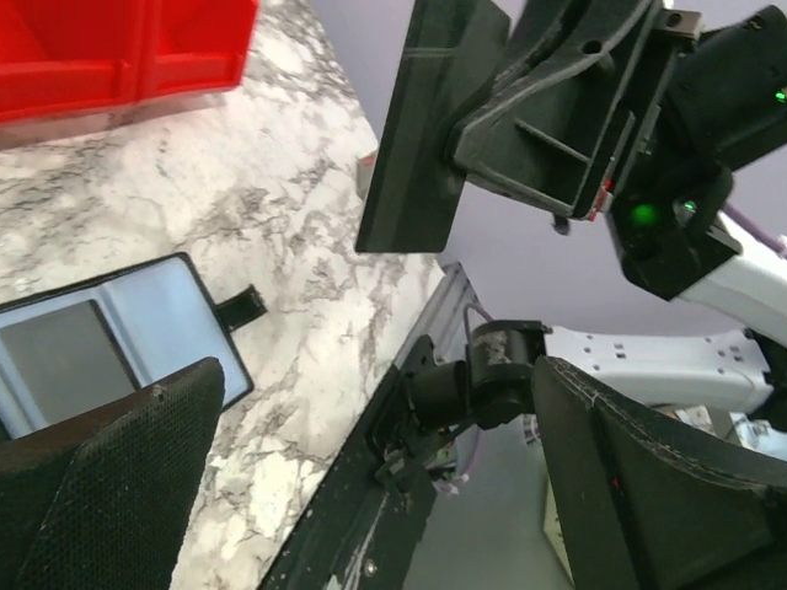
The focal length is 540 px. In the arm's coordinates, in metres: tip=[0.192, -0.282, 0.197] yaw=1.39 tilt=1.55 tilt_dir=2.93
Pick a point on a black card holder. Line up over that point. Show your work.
Black card holder: at (240, 310)
Where the gripper would land: (20, 489)
Offset right in the image ~ 0.083 m
Offset up in the image ~ 0.144 m
Image right, in the arm's axes = (cos(yaw), sin(yaw)) = (cos(1.39), sin(1.39)) = (0.180, 0.984)
Image up, in the arm's axes = (-sin(yaw), cos(yaw)) = (-0.984, 0.180)
Move = offset right * image right + offset up * image up = 0.083 * (0.180, 0.984) + 0.144 * (-0.984, 0.180) = (-0.127, 0.108) m
Target = tip + move = (0.192, -0.282) + (-0.127, 0.108) = (0.065, -0.174) m
Distance to move = sqrt((-0.127)**2 + 0.108**2) = 0.167 m
Lined up before the move (within 0.02 m)? 0.167 >= 0.02, so no
